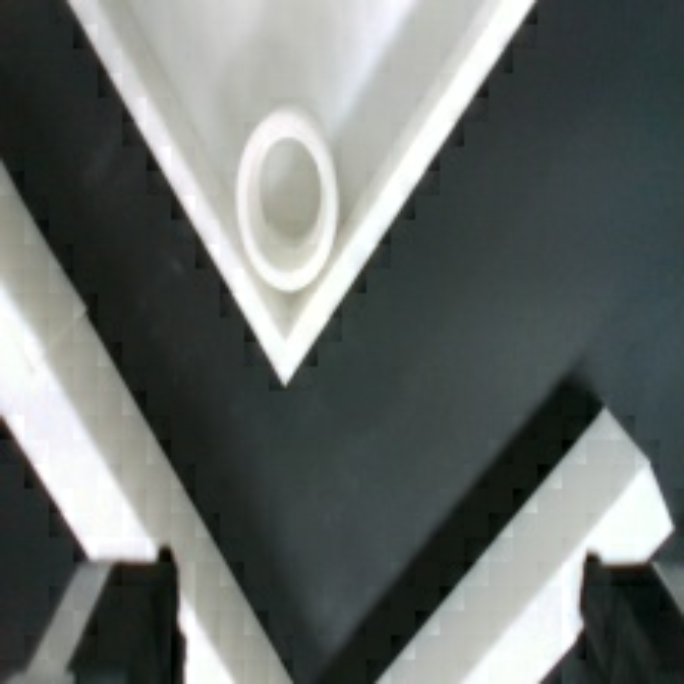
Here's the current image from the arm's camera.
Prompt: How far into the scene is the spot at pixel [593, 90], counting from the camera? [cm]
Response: It's roughly 18.2 centimeters from the lens.

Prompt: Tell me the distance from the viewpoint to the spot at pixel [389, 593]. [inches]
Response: The depth is 8.4 inches.

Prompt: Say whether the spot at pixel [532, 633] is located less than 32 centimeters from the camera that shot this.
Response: Yes.

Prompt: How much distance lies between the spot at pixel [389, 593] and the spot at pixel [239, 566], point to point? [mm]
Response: approx 65 millimeters

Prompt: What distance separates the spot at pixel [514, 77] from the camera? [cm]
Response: Roughly 17.9 centimeters from the viewpoint.

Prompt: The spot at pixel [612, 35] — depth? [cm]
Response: It's roughly 17.9 centimeters from the lens.

